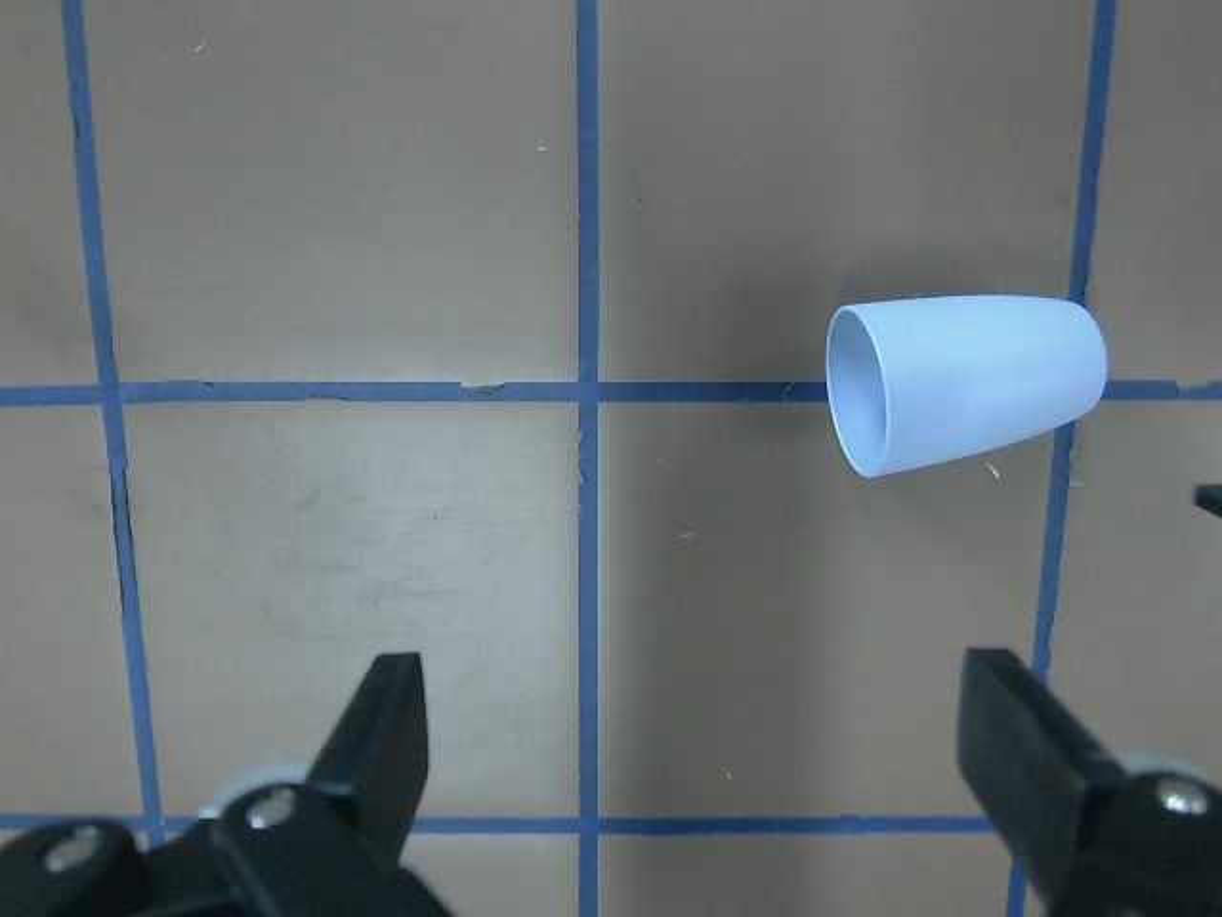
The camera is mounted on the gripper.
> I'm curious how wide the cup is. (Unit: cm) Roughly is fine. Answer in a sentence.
The cup has a width of 7 cm.
